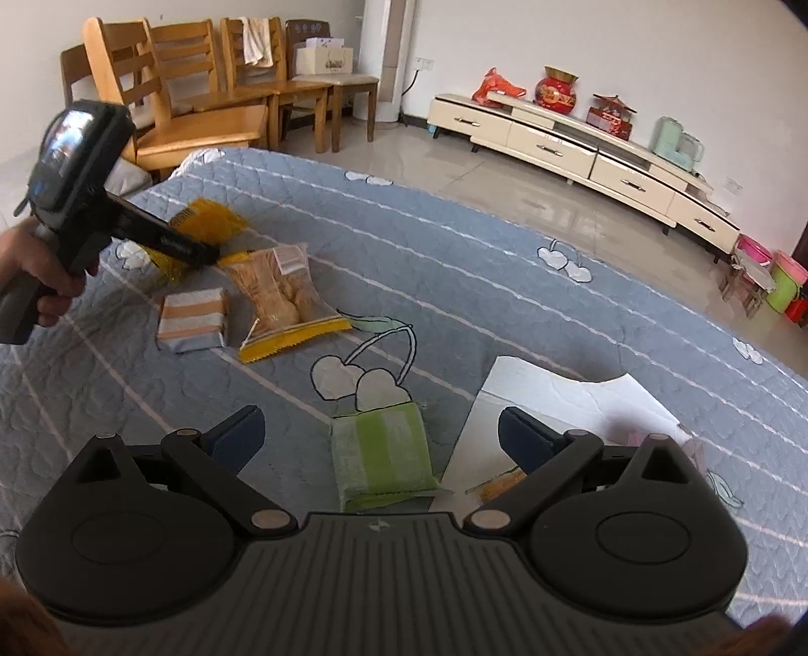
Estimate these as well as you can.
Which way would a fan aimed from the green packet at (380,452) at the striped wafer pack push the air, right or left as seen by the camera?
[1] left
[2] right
1
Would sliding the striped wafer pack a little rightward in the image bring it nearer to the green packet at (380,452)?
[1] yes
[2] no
1
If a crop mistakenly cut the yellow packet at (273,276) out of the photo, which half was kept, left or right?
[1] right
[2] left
1
